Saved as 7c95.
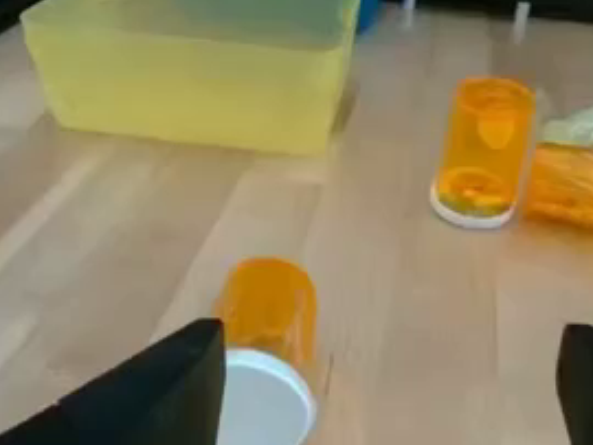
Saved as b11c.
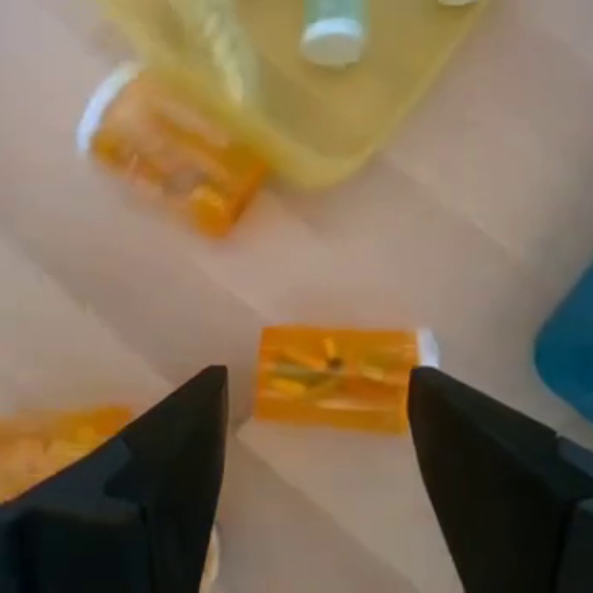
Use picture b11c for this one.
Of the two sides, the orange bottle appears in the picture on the left.
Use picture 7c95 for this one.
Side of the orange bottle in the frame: right.
